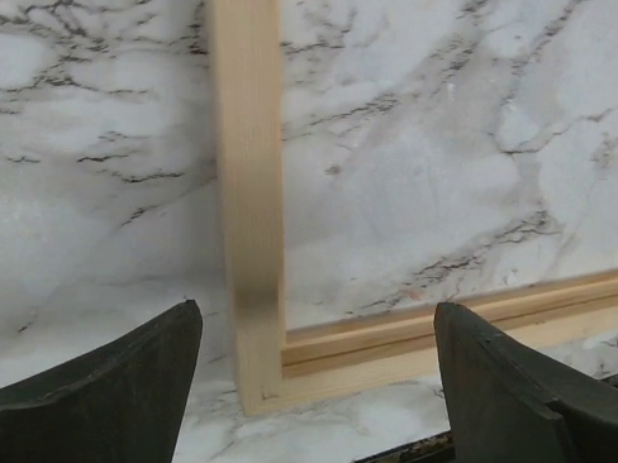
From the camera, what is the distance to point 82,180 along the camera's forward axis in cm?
15.3

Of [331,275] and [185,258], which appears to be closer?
[185,258]

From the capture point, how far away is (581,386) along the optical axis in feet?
0.26

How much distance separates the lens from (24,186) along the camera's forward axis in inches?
5.86

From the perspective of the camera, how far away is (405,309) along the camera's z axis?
21.0 centimetres

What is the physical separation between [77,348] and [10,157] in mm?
67

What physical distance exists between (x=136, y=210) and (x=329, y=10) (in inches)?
3.41

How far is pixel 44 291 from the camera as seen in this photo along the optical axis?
0.16 meters

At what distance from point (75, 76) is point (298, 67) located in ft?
0.21

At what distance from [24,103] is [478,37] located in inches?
5.66

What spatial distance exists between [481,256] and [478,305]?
25mm

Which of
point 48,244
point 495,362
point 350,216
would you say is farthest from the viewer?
point 350,216

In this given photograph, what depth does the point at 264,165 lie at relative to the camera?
158mm

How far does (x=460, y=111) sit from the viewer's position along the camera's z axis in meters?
0.18

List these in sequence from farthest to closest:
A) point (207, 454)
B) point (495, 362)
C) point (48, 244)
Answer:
1. point (207, 454)
2. point (48, 244)
3. point (495, 362)

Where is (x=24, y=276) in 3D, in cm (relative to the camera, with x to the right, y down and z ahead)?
(-8.8, 1.4, 15.9)

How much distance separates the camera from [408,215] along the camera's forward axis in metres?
0.19

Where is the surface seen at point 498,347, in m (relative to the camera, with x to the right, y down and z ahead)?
(0.040, 0.024, 0.100)

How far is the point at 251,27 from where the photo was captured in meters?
0.14

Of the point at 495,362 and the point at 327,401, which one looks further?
the point at 327,401

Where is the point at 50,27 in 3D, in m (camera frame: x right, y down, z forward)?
(-0.068, -0.054, 0.136)

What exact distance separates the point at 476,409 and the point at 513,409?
0.02 metres
